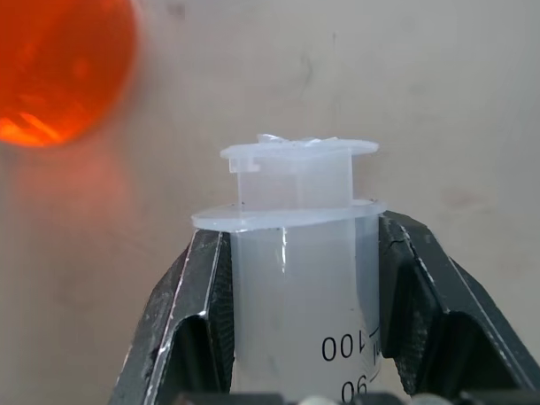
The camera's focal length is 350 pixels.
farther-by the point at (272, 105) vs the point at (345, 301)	5.0cm
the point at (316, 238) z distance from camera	7.4cm
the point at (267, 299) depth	7.4cm
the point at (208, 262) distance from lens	7.0cm
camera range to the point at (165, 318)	6.1cm
